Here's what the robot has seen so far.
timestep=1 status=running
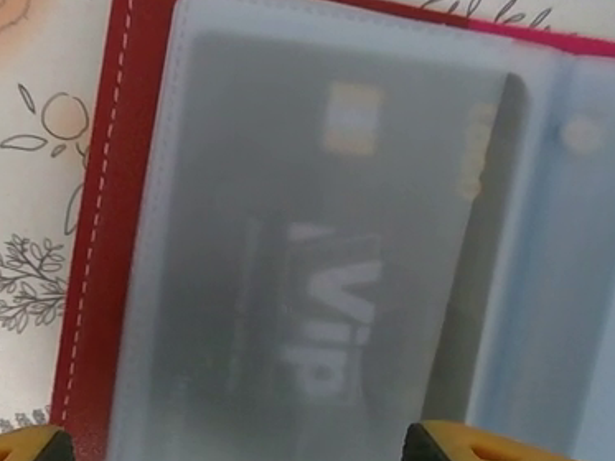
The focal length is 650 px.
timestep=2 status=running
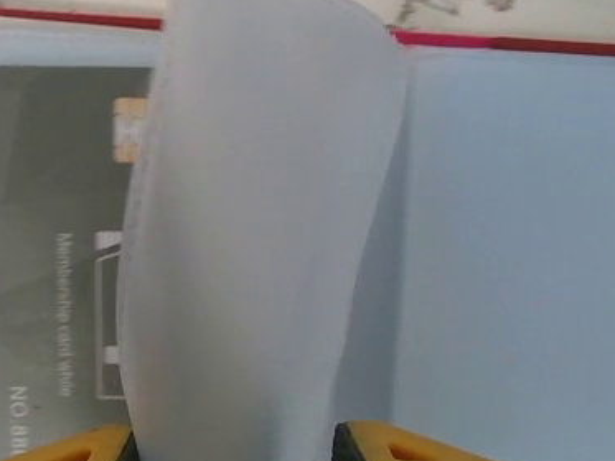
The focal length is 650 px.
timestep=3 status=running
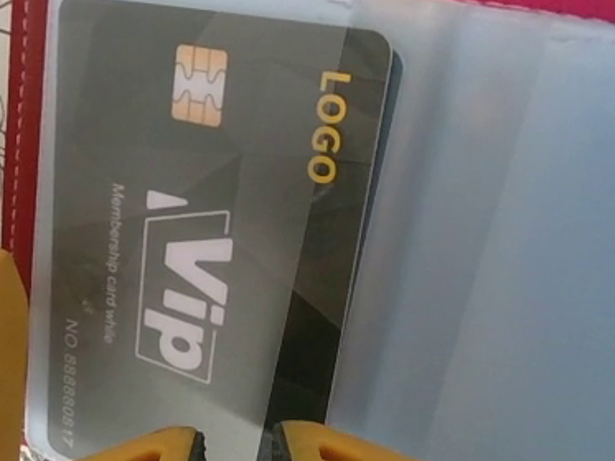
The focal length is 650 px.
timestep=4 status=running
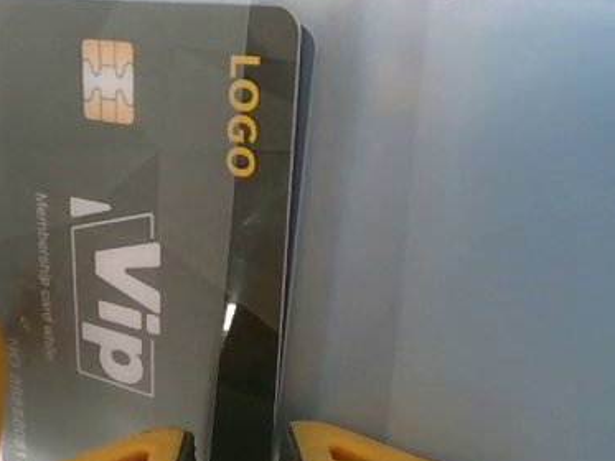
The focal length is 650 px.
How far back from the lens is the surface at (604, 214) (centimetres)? Its depth is about 7.3 cm.
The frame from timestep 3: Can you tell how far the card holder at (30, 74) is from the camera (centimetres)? Depth: 10.7 cm.
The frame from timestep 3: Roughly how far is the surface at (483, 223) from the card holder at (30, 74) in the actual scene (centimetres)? approx 7.7 cm
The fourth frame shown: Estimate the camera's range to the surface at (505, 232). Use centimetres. That's 7.7 cm.
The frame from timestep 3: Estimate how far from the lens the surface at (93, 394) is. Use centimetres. The camera is 11.3 cm from the surface at (93, 394).
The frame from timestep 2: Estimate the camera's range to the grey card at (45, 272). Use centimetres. Its depth is about 11.8 cm.
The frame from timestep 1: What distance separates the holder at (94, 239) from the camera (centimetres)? 11.2 cm, roughly.
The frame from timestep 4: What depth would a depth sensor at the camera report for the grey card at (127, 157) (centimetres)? About 8.7 cm.
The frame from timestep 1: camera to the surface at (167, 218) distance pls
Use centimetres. Roughly 11.0 cm from the viewpoint.
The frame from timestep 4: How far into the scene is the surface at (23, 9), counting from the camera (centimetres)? The surface at (23, 9) sits about 8.8 cm away.
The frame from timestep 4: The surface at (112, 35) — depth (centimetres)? 8.4 cm or so.
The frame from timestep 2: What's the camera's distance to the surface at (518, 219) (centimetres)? The camera is 12.4 cm from the surface at (518, 219).
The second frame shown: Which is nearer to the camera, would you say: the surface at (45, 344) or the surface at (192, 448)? the surface at (192, 448)
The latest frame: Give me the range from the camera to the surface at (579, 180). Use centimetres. Maybe 7.2 cm.
